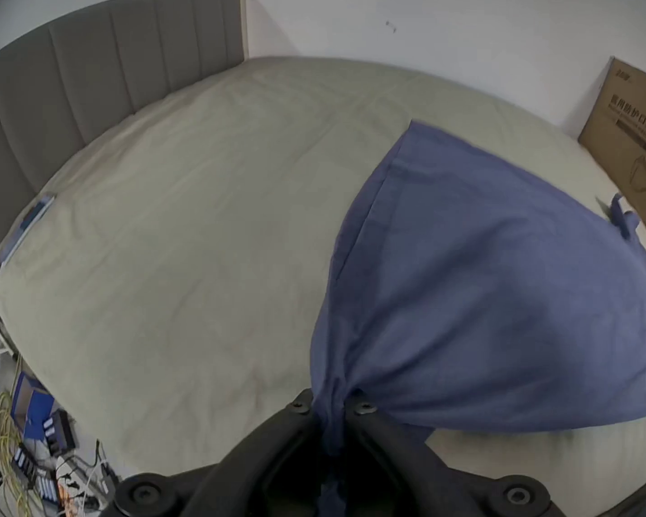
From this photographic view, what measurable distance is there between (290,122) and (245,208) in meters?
0.202

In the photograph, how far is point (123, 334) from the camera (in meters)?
0.146

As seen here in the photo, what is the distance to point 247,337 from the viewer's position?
15.2cm

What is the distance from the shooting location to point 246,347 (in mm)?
148

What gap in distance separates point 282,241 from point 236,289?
0.177 ft

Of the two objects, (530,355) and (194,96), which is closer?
(530,355)

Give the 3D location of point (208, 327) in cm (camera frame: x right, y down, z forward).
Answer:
(-7.6, 4.4, 15.5)

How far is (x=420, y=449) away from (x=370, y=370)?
6.8cm

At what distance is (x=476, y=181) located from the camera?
0.829ft

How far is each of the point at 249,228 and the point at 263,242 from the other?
21mm

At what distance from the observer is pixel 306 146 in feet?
0.992

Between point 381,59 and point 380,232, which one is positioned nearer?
point 380,232

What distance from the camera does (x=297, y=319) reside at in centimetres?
16.0

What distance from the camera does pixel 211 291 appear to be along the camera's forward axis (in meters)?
0.172

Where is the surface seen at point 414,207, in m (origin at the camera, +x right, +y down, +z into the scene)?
(0.083, -0.047, 0.221)

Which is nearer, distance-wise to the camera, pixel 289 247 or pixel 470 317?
pixel 470 317

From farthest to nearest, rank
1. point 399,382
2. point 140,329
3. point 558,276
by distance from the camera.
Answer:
point 558,276 → point 140,329 → point 399,382

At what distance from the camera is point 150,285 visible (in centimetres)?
17.3

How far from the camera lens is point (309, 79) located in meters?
0.539

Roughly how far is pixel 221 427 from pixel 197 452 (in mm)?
22

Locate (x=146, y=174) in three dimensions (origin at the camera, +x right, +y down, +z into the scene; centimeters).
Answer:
(-23.0, -11.4, 27.5)

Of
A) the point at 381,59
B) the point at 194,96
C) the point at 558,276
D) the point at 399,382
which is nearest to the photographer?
the point at 399,382

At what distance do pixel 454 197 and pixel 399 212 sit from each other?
71mm
